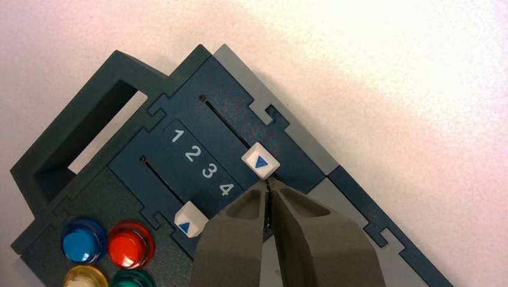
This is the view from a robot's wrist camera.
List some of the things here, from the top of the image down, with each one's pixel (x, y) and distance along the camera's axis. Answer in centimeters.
blue push button: [83, 241], 16.4 cm
red push button: [131, 246], 15.9 cm

